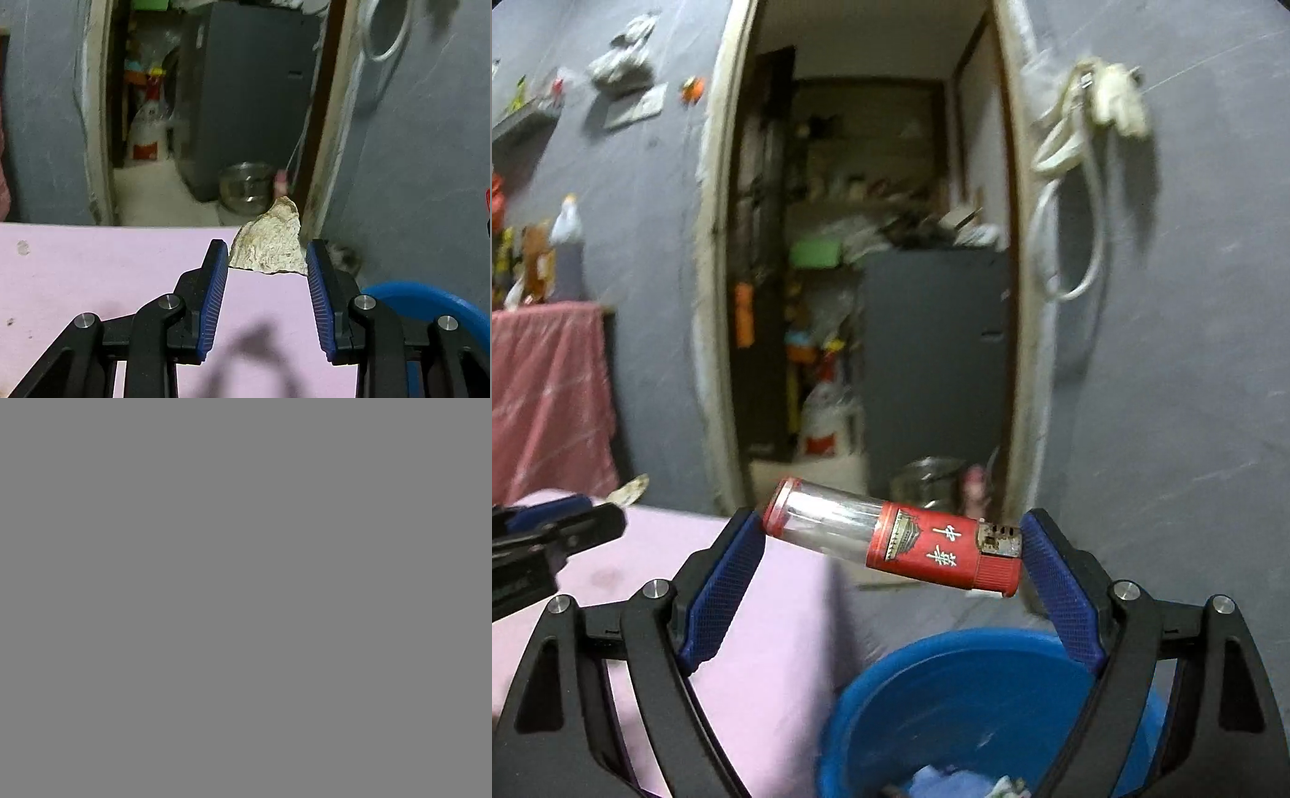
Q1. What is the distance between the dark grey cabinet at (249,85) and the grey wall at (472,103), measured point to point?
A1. Approximately 807 mm

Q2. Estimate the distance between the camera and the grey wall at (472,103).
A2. Approximately 502 mm

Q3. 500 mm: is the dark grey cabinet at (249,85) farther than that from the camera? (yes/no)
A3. Yes

